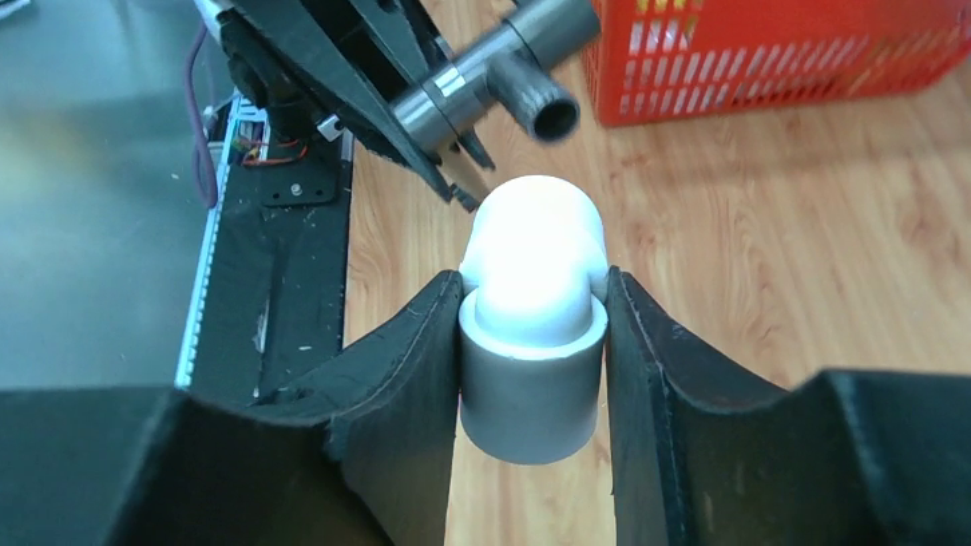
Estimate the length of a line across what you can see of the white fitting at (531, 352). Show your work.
Actual size ≈ 7.2 cm
Endpoints: (529, 463), (536, 177)
Size in pixels = √((536 - 529)² + (463 - 177)²) = 286 px
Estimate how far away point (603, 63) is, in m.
0.506
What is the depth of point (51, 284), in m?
0.496
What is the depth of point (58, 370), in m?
0.460
